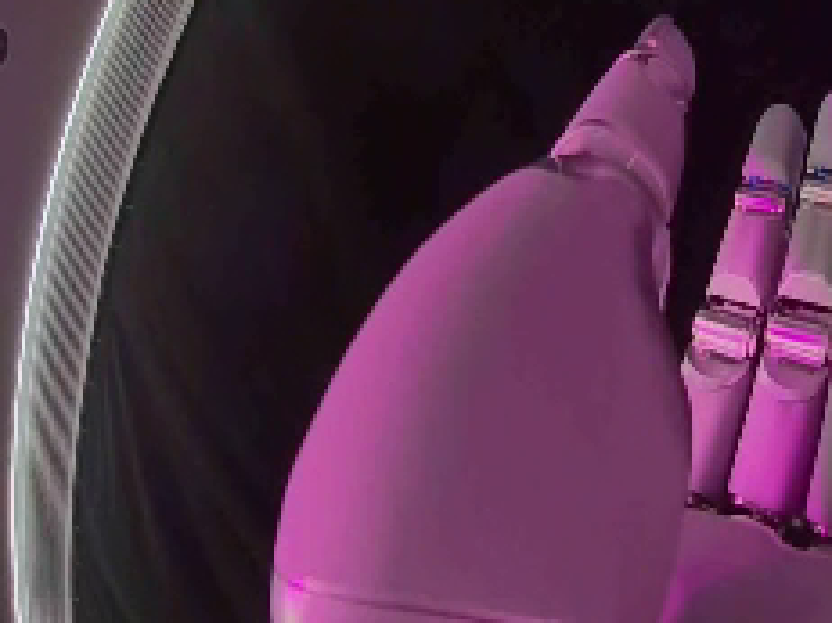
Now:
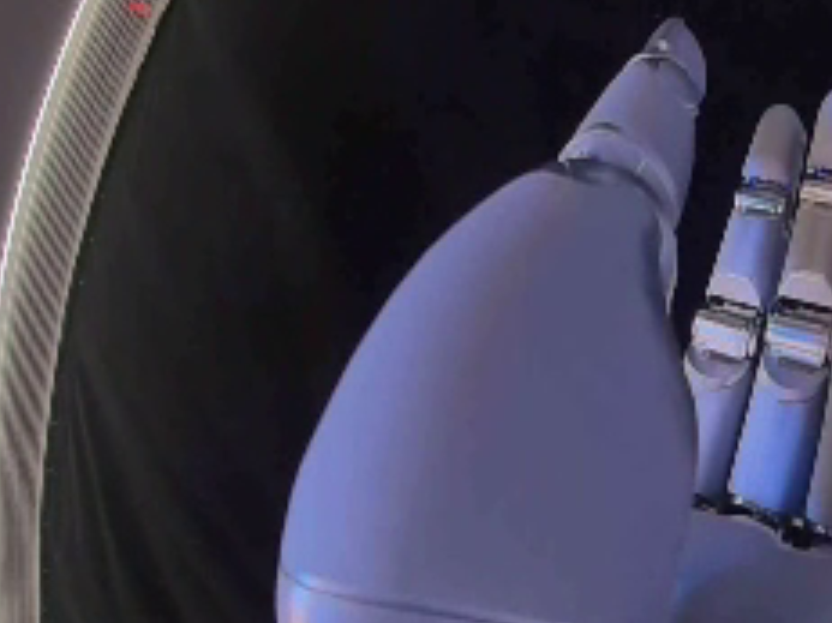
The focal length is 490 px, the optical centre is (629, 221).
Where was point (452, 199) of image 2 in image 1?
[485, 170]
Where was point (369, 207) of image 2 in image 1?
[402, 176]
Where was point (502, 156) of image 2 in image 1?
[536, 129]
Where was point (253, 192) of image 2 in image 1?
[287, 160]
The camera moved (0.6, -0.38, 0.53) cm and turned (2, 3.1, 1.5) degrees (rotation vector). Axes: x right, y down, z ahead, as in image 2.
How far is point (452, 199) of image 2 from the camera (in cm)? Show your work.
Same point in image 1: (485, 170)
Lens distortion: too large to triangulate
Depth by eye ≈ 58.3 cm
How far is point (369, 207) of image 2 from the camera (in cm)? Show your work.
Same point in image 1: (402, 176)
Lens distortion: too large to triangulate
Depth by eye ≈ 60.1 cm
